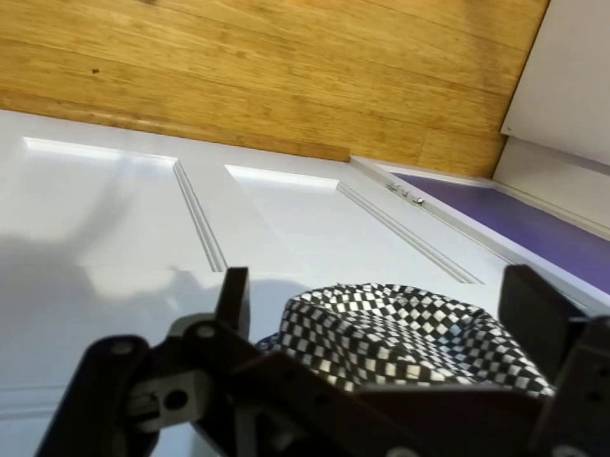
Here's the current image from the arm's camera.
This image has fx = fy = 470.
1. Nearer to camera: the point at (x=366, y=426), or the point at (x=245, y=320)?
The point at (x=366, y=426)
2. Nearer to camera: the point at (x=467, y=141), or the point at (x=527, y=337)?
The point at (x=527, y=337)
3. Nearer to camera: the point at (x=488, y=124), or the point at (x=451, y=383)?
The point at (x=451, y=383)
